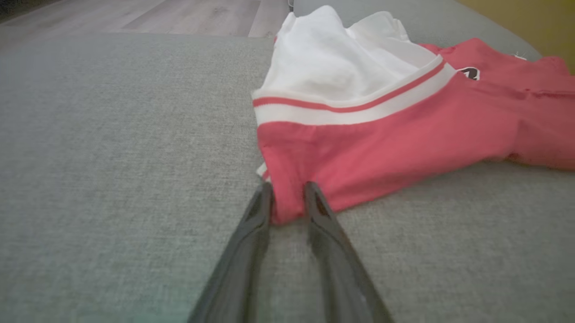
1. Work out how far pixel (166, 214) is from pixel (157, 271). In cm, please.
2.3 cm.
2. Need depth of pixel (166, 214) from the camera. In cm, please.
9.1 cm.
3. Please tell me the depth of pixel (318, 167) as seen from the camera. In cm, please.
10.9 cm.
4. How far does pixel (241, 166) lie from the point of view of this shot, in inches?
4.3 in.
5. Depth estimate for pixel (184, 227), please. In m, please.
0.088 m.
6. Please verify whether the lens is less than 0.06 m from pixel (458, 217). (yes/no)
No.
